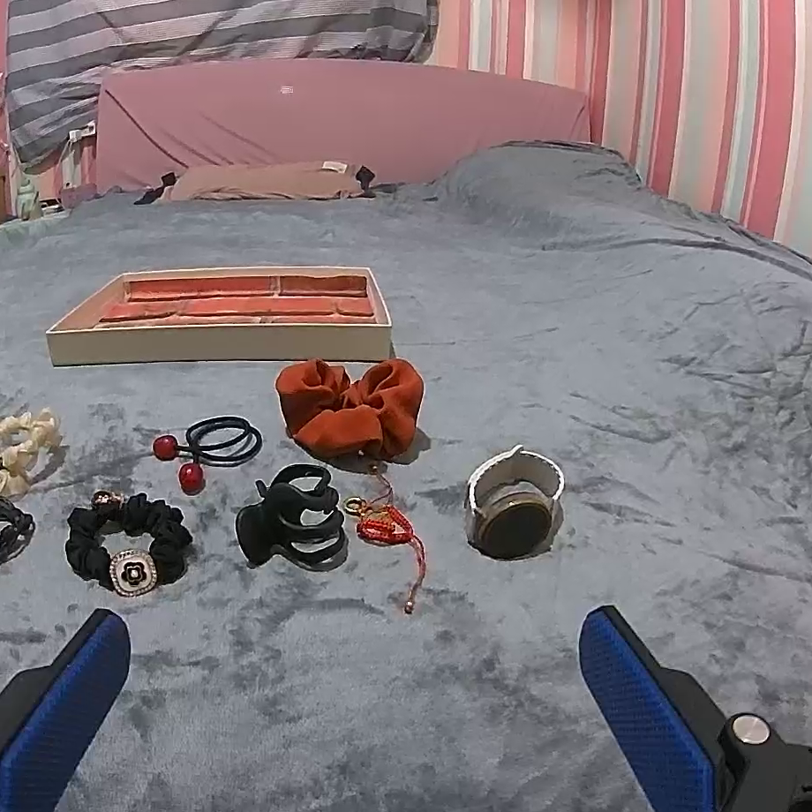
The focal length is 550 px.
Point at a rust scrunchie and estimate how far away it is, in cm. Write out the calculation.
Pixel: (352, 408)
Opposite edges: (281, 411), (420, 408)
Span in pixels = sqrt((420 - 281)^2 + (411 - 408)^2) = 139 px
Actual span ≈ 9.1 cm
Depth = focal length * actual span / span in pixels = 550 * 9.1 / 139 = 36.0 cm
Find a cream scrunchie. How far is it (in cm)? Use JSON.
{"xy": [12, 452], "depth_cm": 29.5}
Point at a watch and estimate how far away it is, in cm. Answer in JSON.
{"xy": [514, 505], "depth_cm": 28.5}
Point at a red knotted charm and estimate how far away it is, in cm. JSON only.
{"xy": [390, 531], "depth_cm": 29.2}
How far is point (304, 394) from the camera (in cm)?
35.0
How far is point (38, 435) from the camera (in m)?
0.31
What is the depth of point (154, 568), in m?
0.25
